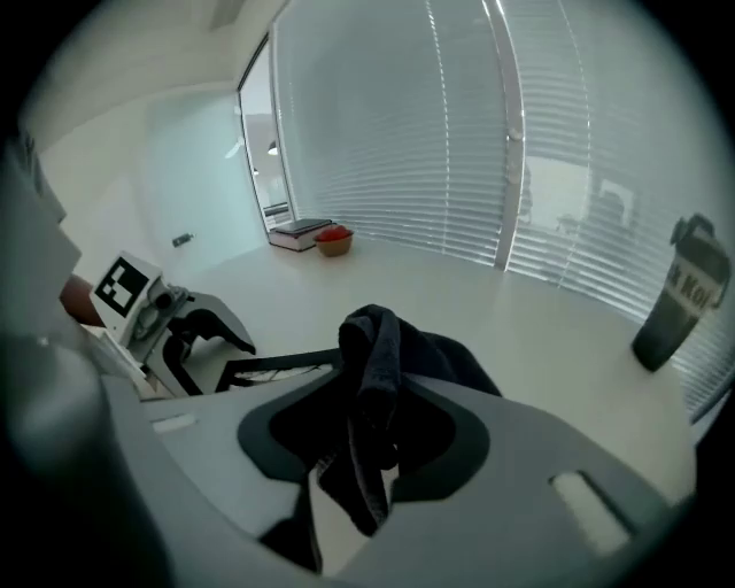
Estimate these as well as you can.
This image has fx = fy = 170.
quick q: the spot at pixel (476, 293) under 8.7 inches from the cam? Reply YES or NO.
NO

what is distance of the spot at pixel (284, 146) to the camera
29.9 inches

The spot at pixel (401, 255) and the spot at pixel (496, 289): which of them is farther from the lens?
the spot at pixel (401, 255)

